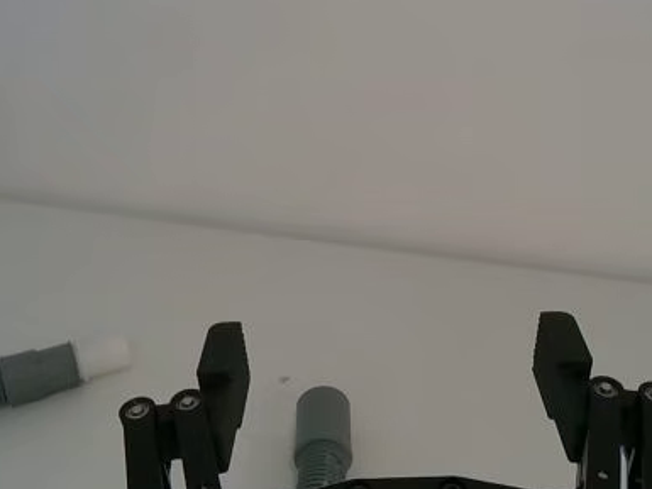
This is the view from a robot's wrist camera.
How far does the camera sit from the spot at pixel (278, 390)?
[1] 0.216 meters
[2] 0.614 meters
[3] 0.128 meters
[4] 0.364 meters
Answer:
[4]
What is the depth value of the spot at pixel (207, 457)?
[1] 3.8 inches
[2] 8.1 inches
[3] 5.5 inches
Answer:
[3]
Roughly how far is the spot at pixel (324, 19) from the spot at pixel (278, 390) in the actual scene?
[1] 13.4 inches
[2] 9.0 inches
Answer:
[2]
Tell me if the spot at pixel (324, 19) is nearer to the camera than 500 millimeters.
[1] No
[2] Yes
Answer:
[2]
